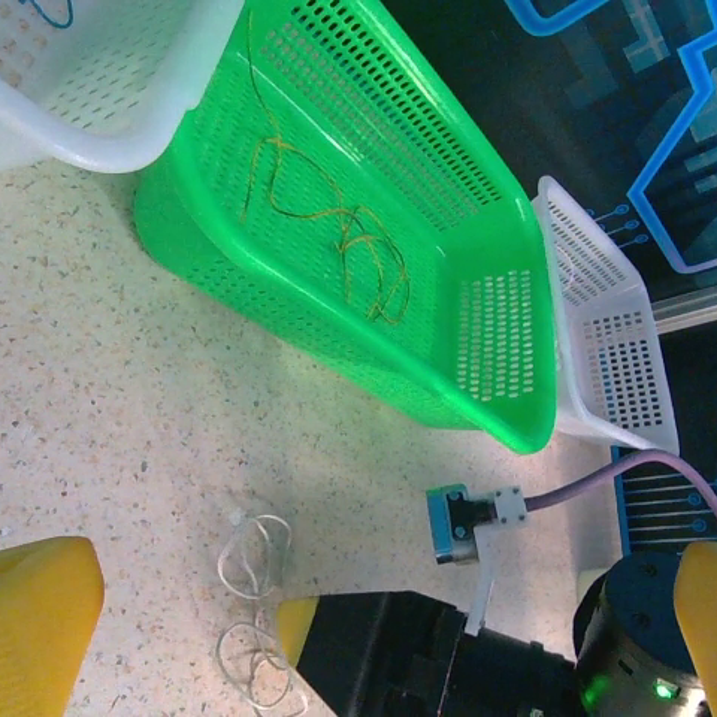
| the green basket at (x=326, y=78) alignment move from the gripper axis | left 4.9 cm, up 6.2 cm |
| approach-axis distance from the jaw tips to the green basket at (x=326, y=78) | 42.6 cm |
